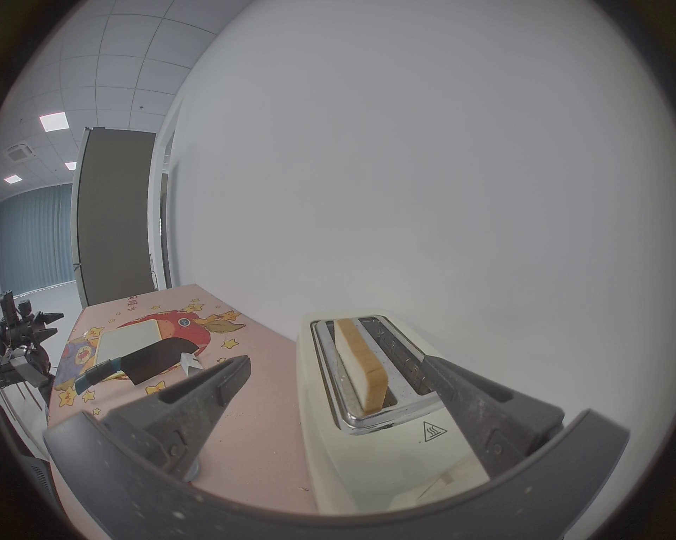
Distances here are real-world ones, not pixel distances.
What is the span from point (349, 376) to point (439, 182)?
25.7 cm

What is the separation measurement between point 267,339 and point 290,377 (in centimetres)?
15.0

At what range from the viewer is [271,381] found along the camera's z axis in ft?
0.94

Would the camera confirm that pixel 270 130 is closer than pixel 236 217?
Yes

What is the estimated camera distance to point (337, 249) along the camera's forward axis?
12.50 inches

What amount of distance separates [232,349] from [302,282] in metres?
0.23

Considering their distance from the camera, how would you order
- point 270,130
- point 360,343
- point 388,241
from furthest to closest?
point 270,130 → point 388,241 → point 360,343

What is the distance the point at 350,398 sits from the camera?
0.10m

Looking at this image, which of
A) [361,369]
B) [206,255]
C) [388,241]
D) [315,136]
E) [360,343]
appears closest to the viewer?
[361,369]

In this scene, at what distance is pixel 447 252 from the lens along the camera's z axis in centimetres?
22.6

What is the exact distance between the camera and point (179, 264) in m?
0.95

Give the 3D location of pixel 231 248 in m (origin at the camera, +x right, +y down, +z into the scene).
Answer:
(-0.334, -0.068, 0.523)

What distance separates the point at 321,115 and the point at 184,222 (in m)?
0.93

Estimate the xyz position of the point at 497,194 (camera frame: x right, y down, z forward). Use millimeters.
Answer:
(206, -98, 179)

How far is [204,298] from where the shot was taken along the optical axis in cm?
63.1

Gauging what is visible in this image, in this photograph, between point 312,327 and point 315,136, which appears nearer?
point 312,327

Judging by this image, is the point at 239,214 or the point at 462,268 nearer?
the point at 462,268

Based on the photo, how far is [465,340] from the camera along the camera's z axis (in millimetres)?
226

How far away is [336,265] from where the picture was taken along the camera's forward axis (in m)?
0.32

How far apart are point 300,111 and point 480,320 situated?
0.52 m

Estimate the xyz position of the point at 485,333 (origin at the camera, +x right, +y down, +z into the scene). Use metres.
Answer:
(0.211, 0.091, 0.209)

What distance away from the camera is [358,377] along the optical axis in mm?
104

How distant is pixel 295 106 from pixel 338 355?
485 mm
